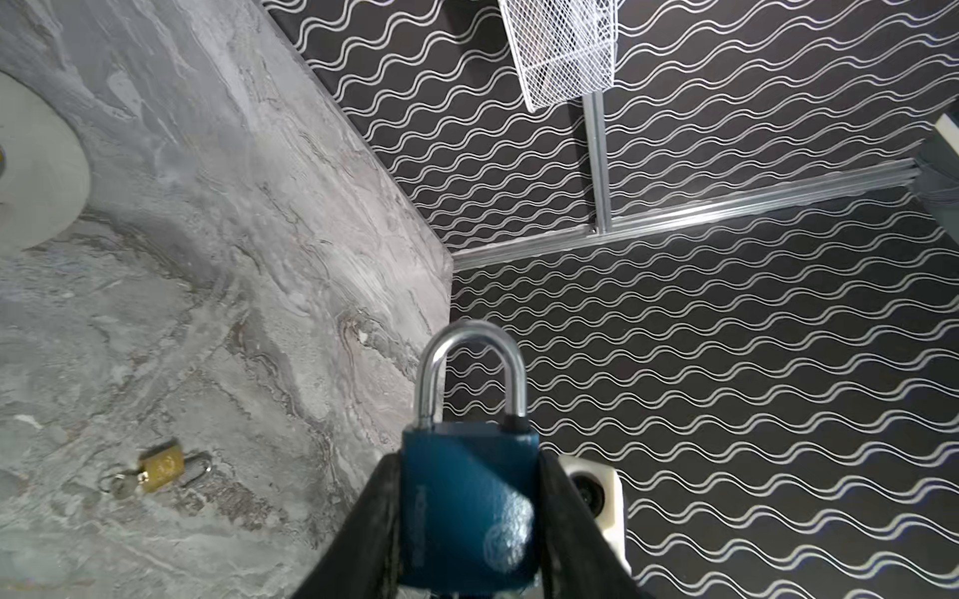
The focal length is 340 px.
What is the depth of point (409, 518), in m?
0.083
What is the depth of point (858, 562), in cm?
43.5
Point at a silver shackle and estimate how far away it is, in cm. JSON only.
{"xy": [461, 331], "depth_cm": 9.1}
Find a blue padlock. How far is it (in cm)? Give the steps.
Pixel: (467, 470)
Opposite edges: (400, 457), (537, 457)
Apparent size = 537 - 400 = 137 px
Actual size ≈ 3.5 cm
Depth = focal length * actual size / apparent size = 340 * 3.5 / 137 = 8.7 cm
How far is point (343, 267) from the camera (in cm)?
50.8
